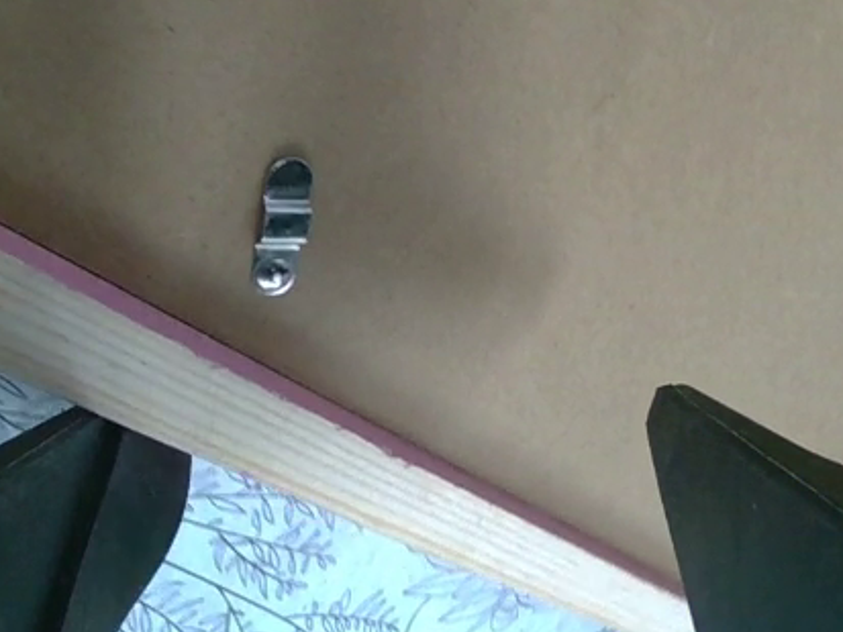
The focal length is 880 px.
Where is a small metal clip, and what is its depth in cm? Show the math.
Pixel: (284, 225)
Endpoints: (274, 294), (294, 158)
Apparent size = sqrt((294 - 274)**2 + (294 - 158)**2) = 137 px
True size ~ 2.4 cm
Depth = focal length * true size / apparent size = 880 * 2.4 / 137 = 15.4 cm
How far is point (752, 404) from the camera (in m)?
0.227
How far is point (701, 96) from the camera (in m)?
0.172
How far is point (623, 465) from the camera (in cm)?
21.4
